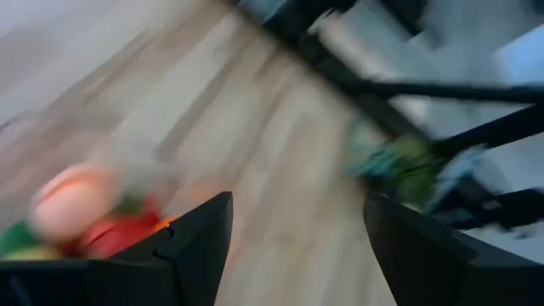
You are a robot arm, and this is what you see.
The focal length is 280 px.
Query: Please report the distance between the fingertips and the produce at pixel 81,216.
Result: About 18.7 cm
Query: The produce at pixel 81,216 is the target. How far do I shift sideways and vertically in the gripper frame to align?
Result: Left 15.8 cm and down 5.9 cm
